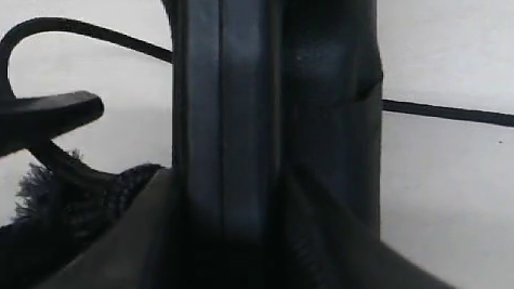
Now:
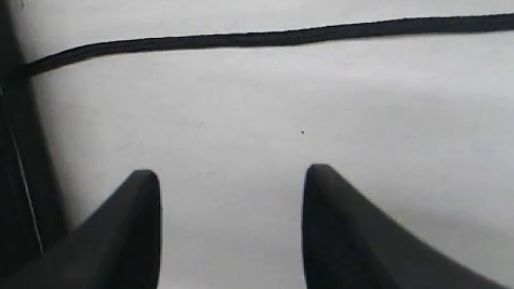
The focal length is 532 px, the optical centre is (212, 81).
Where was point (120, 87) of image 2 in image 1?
hidden
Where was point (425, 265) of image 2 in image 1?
on the gripper
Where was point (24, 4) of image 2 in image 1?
hidden
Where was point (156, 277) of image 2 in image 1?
on the gripper
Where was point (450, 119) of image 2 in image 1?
out of view
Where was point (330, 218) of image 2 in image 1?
on the gripper
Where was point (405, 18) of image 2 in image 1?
out of view
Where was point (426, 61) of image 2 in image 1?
out of view
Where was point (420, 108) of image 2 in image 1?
out of view
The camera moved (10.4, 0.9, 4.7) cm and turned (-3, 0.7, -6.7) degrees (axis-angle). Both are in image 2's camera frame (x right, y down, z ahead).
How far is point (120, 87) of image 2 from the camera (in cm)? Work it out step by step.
Match in image 1: hidden, so can't triangulate
Estimated depth ≈ 27.5 cm
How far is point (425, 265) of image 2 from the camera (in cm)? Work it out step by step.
Match in image 1: it moves with the camera, so can't triangulate
Estimated depth ≈ 7.5 cm
